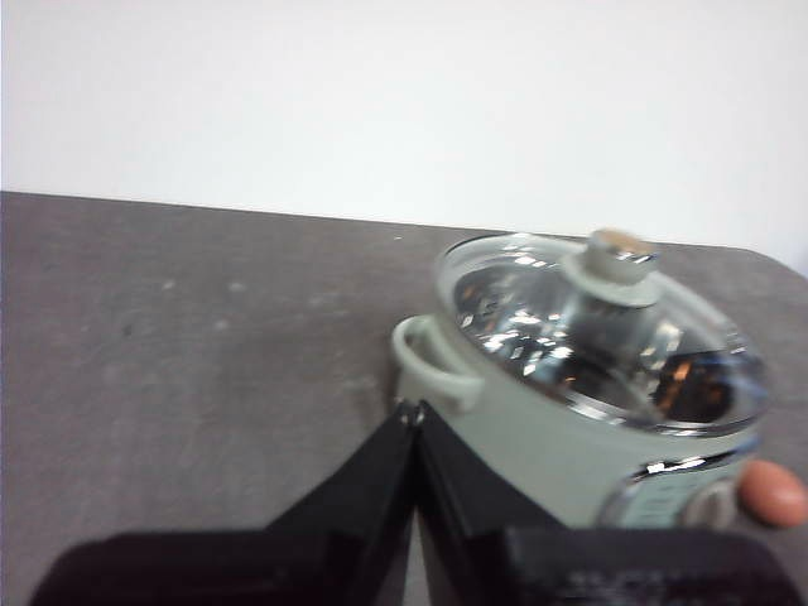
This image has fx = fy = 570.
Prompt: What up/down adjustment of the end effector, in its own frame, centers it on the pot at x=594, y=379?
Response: 16.7 centimetres down.

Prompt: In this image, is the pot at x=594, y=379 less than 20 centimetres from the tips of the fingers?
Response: No.

